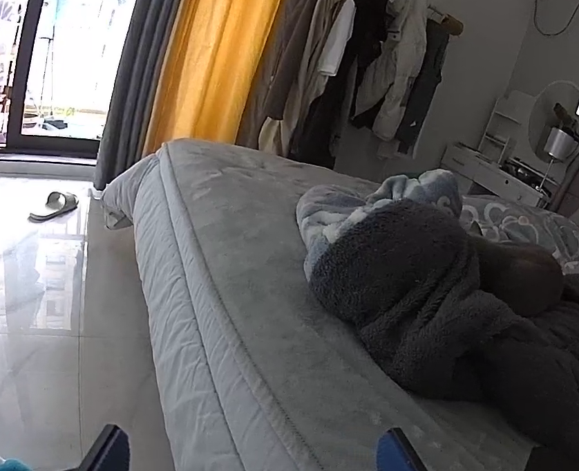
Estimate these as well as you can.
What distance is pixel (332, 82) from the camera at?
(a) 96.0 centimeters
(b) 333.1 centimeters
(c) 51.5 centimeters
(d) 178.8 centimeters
(d)
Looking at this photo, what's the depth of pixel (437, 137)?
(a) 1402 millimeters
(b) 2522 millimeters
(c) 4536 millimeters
(b)
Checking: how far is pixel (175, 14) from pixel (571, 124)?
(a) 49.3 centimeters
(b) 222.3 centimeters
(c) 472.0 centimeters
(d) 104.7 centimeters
(b)
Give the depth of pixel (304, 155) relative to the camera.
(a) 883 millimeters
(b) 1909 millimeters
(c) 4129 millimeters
(b)
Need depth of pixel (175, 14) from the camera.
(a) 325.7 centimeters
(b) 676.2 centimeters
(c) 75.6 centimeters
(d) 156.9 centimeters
(d)
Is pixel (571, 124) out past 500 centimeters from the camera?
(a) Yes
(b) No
(b)
